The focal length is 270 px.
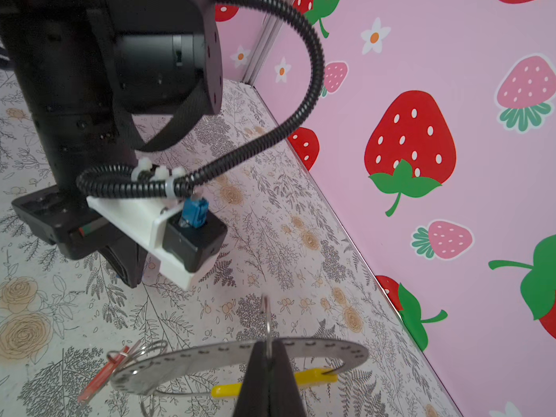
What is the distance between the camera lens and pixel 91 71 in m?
0.158

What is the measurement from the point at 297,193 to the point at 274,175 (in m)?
0.061

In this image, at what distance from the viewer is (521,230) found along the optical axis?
0.417 meters

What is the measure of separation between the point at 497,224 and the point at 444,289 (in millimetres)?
137

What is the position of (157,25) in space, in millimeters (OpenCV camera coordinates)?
(-66, -93, 142)

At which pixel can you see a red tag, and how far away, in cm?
(100, 379), 24.7 cm

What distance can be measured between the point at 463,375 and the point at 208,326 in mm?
464

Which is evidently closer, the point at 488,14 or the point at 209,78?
the point at 209,78

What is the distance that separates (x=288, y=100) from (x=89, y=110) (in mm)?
623

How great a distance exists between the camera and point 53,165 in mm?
175

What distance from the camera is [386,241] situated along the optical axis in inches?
22.29

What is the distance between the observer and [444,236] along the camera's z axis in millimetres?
491

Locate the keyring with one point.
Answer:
(321, 349)

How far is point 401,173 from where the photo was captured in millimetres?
535

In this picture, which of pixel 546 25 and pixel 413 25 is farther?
pixel 413 25

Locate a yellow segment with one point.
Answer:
[308, 375]

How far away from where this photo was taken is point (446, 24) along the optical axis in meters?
0.464

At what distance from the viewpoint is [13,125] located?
34.4cm

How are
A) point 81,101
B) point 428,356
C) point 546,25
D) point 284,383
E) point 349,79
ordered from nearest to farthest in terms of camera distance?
point 284,383
point 81,101
point 546,25
point 428,356
point 349,79

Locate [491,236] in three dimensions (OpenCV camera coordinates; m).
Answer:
(0.344, 0.043, 0.444)
